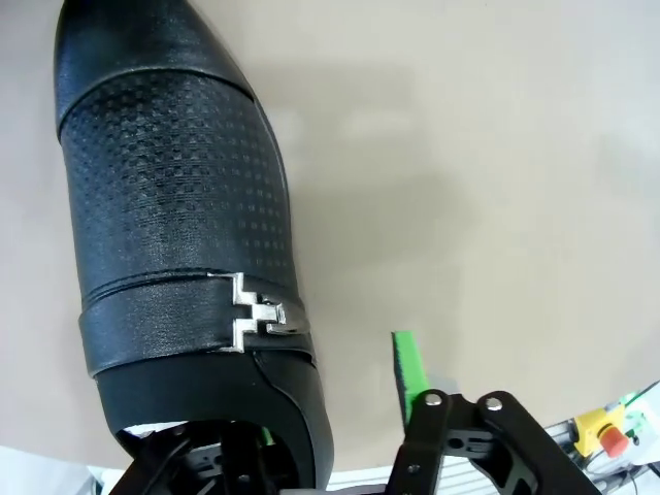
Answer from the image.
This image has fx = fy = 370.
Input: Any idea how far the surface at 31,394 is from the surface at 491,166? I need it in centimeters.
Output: 35.5 centimeters
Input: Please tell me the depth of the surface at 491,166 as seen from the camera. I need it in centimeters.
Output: 17.3 centimeters
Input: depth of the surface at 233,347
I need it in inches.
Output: 4.0 inches
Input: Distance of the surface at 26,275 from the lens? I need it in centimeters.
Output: 17.7 centimeters
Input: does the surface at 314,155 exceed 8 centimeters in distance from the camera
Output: yes
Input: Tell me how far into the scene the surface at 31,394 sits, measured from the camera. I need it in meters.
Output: 0.211 meters
